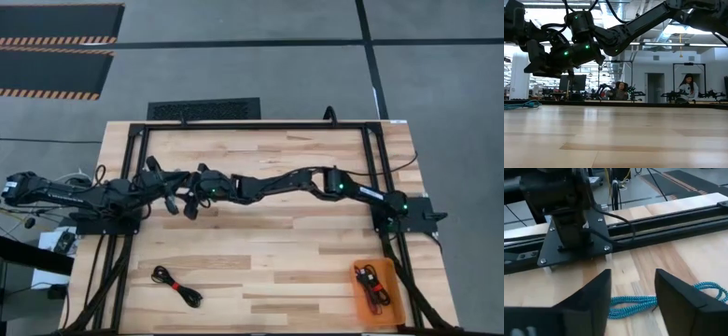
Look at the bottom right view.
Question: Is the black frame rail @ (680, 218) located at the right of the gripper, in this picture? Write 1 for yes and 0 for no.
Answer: 1

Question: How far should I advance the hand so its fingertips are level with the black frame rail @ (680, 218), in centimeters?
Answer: 23.5 cm

